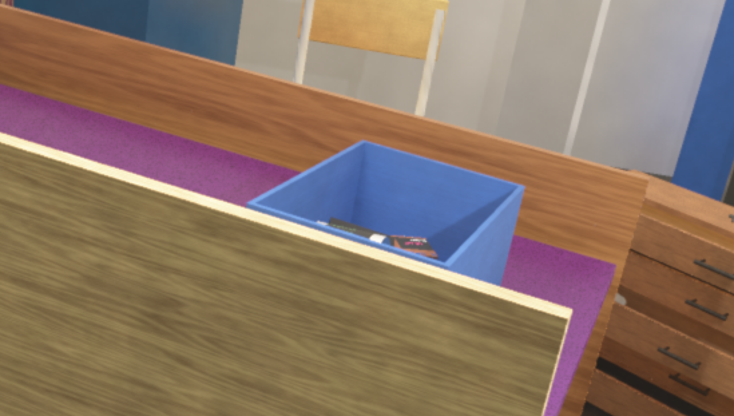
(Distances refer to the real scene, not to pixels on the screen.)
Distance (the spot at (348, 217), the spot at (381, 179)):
0.3 ft.
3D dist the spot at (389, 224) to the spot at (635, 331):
3.5 ft.
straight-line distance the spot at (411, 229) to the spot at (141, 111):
2.5 ft.
